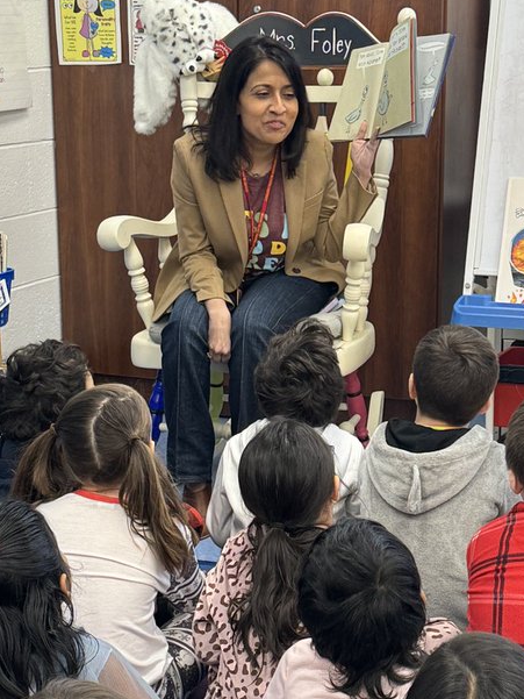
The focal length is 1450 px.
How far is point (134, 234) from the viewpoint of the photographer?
3.80 metres

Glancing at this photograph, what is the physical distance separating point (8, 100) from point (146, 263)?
63 centimetres

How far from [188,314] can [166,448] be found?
17.8 inches

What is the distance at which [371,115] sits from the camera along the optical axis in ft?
11.8

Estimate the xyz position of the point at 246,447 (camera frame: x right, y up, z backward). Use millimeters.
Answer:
(-25, -161, -2383)

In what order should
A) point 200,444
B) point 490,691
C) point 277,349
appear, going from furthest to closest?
1. point 200,444
2. point 277,349
3. point 490,691

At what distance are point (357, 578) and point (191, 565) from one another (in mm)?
802

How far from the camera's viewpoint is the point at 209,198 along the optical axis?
12.1 feet

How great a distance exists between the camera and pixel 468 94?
435 cm

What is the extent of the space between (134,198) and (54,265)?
14.0 inches

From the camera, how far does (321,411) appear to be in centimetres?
275

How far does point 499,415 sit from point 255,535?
1640mm

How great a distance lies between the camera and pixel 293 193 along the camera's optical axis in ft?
12.1

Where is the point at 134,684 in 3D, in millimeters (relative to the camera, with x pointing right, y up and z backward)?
(-176, -459, -1963)

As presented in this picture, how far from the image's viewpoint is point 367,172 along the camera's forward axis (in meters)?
3.68

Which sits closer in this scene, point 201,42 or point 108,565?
point 108,565

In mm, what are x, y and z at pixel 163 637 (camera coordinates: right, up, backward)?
(-167, -487, -2423)

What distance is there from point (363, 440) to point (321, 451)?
5.46 feet

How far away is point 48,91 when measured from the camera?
4.59 m

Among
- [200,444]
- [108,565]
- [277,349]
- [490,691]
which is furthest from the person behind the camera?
[200,444]

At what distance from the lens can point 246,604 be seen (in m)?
2.22

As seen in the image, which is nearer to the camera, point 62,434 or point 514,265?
point 62,434

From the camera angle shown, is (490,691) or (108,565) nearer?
(490,691)
